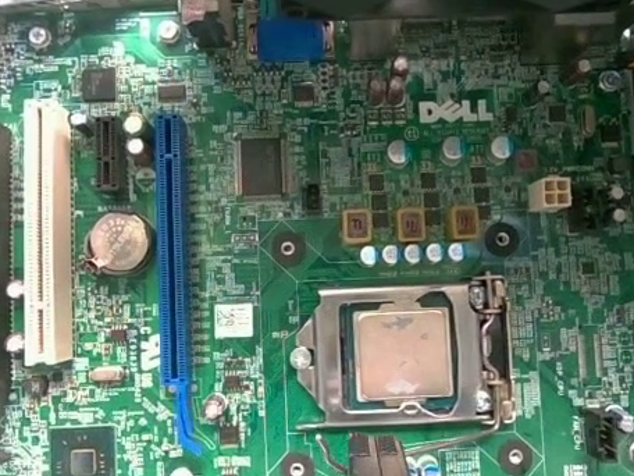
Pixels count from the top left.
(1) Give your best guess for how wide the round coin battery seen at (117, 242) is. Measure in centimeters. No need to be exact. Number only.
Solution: 2
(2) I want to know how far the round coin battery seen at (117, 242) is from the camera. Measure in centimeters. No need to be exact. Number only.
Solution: 18
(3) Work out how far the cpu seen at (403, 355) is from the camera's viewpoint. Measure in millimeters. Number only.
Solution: 183
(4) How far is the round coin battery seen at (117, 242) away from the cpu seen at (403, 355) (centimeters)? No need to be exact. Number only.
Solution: 10
